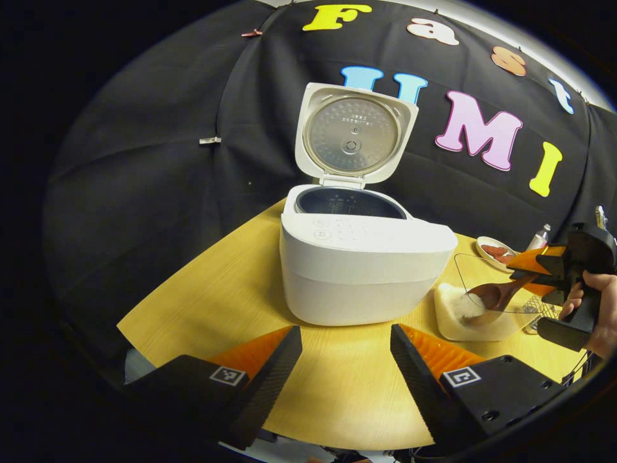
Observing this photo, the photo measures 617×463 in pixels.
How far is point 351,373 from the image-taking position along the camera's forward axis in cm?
20.7

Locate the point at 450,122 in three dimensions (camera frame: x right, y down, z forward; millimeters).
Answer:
(496, -472, 519)

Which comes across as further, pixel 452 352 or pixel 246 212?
pixel 246 212

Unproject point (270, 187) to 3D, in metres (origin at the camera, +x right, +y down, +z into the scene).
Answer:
(-0.171, -0.220, 0.885)

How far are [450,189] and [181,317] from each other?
2.970ft

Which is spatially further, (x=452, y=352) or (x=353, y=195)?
(x=353, y=195)

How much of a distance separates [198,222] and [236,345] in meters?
0.76

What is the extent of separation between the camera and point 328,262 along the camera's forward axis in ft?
0.65

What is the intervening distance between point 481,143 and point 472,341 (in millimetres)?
765

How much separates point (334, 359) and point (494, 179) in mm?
875

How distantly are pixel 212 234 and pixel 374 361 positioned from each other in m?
0.92

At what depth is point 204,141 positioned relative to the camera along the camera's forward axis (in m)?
0.70

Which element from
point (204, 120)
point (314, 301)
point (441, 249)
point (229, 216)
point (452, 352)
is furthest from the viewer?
point (229, 216)

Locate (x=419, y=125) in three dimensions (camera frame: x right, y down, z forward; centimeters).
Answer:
(38.2, -44.9, 57.7)

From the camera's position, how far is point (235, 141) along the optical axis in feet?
2.55

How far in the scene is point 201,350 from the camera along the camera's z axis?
217 mm

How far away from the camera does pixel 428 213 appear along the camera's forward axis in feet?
2.33

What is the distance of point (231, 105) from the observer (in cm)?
68.7

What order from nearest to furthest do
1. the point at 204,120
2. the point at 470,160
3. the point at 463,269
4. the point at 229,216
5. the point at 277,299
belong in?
the point at 277,299 → the point at 463,269 → the point at 470,160 → the point at 204,120 → the point at 229,216

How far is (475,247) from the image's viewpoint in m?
0.55

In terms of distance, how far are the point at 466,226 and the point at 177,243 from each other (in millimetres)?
1237

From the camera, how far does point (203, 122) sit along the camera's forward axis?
65.8cm

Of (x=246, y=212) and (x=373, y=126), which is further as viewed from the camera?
(x=246, y=212)
